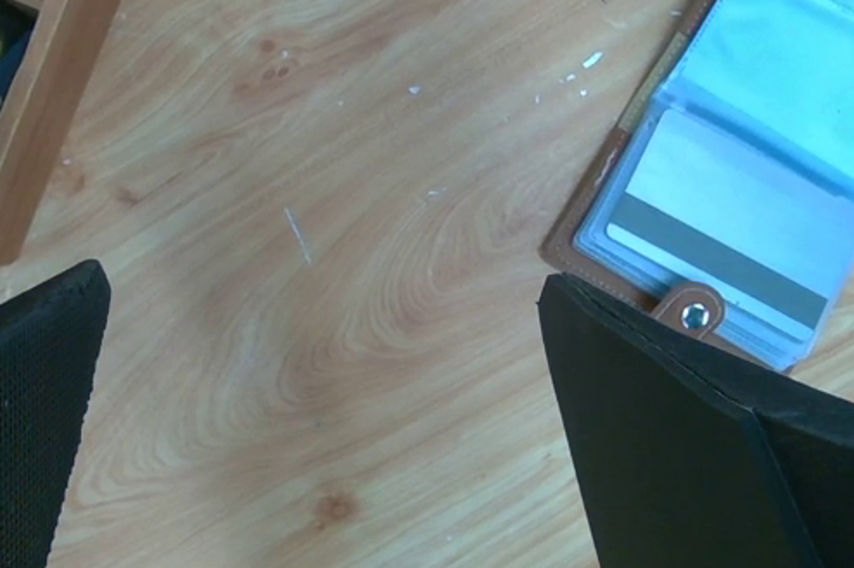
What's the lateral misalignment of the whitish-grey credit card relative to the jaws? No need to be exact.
right: 15cm

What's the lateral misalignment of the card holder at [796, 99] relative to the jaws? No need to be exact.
right: 17cm

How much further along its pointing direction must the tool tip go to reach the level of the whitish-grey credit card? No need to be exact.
9cm

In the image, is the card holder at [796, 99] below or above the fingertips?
above

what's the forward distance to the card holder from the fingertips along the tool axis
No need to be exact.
12cm

